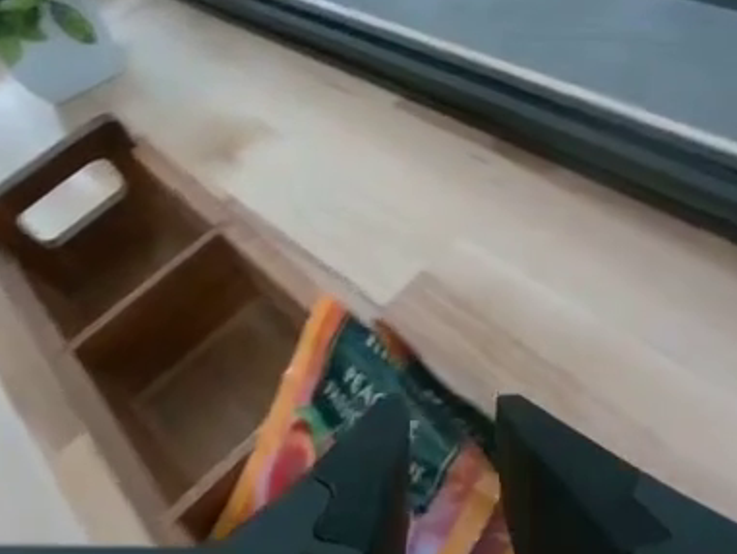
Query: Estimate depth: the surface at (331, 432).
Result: 14.3 centimeters.
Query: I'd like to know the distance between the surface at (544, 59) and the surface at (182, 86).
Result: 139.2 centimeters.
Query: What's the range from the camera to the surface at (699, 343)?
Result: 19.7 centimeters.
